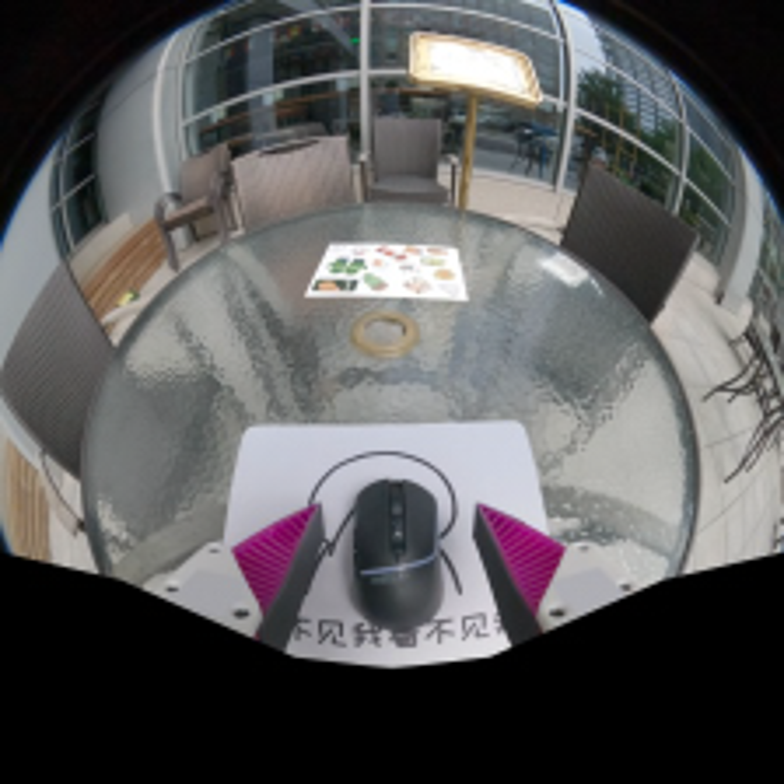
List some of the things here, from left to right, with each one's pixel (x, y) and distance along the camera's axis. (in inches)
- gray wicker chair: [201, 190]; 72.0 in
- white mouse pad: [278, 470]; 9.7 in
- gray wicker chair: [295, 176]; 38.3 in
- white sticker sheet: [344, 271]; 16.7 in
- black computer mouse: [397, 533]; 6.9 in
- gray wicker chair: [404, 159]; 71.9 in

